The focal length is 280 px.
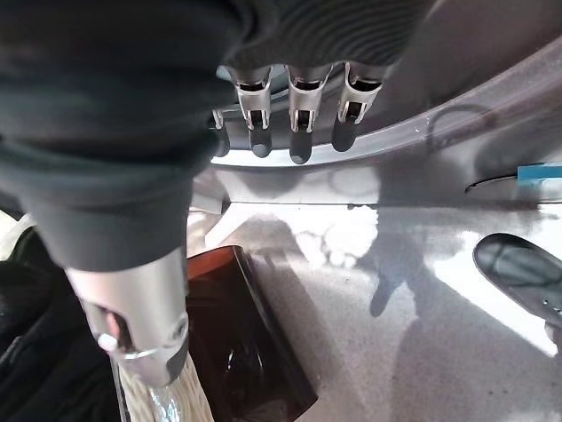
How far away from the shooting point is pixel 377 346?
44.1 centimetres

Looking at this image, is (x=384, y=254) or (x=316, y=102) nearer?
(x=316, y=102)

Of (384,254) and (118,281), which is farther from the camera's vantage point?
(384,254)

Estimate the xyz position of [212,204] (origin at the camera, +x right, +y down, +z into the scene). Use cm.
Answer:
(-17.0, -1.5, 68.7)

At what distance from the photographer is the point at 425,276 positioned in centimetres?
44.9

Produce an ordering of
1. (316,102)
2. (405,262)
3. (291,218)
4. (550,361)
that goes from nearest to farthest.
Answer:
(316,102) < (550,361) < (405,262) < (291,218)

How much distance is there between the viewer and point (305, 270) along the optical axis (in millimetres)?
542

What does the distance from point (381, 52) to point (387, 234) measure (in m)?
0.459

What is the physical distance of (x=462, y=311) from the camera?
40.9 cm

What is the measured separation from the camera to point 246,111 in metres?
0.160

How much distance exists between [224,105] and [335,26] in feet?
0.101

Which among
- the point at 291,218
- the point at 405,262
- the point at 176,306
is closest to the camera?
the point at 176,306

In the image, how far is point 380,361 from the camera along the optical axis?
17.00 inches

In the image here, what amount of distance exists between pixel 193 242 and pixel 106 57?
0.742 m

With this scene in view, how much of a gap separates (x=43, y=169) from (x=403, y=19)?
7.9 centimetres

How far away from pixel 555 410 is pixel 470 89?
39.1cm

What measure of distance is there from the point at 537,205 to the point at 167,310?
49.9 centimetres

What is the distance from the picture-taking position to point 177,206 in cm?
6.1

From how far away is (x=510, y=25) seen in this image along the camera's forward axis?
14.9 cm

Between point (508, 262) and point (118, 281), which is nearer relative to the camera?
point (118, 281)

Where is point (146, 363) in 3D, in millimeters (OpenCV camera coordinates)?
(-36, 41, 71)

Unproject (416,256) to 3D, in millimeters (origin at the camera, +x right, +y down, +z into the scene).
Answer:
(220, 74, 466)

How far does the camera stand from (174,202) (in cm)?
6.0
